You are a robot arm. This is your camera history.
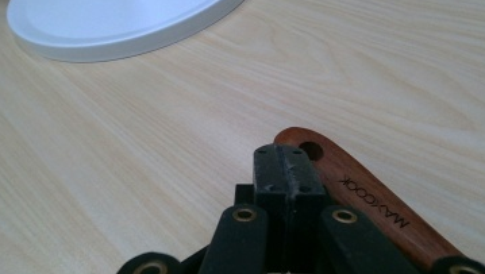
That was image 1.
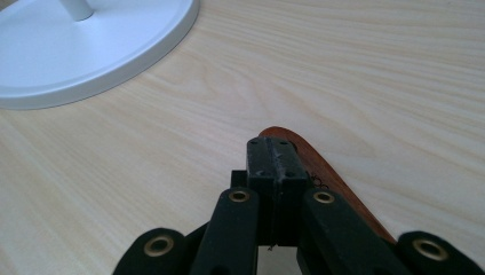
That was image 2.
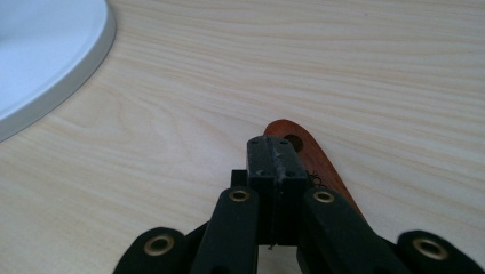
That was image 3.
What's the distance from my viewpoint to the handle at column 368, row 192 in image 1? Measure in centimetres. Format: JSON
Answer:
{"value_cm": 8.3}
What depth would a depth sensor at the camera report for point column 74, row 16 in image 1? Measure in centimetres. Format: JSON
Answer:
{"value_cm": 21.6}
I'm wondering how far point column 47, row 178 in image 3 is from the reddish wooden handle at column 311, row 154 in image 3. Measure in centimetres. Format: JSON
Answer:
{"value_cm": 13.5}
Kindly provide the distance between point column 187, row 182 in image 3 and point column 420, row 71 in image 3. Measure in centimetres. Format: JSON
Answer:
{"value_cm": 14.9}
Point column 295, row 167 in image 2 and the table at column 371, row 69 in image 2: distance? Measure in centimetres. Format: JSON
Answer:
{"value_cm": 11.3}
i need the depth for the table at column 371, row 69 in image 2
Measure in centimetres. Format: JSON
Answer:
{"value_cm": 15.5}
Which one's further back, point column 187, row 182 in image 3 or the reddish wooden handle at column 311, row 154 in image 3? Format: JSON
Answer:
{"value": "point column 187, row 182 in image 3"}
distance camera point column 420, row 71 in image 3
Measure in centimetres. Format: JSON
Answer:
{"value_cm": 14.7}
